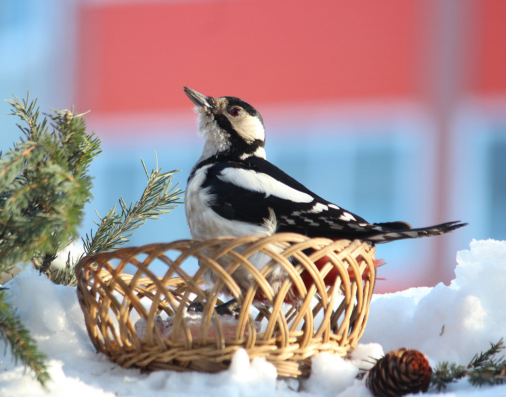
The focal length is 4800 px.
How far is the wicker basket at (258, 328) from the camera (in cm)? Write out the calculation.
Edges: (76, 293), (369, 308)
True size ≈ 16.4 cm
Size in the image = √((369 - 76)² + (308 - 293)²) = 293 px
Distance from the camera = focal length · true size / size in the image = 4800 · 16.4 / 293 = 268.7 cm
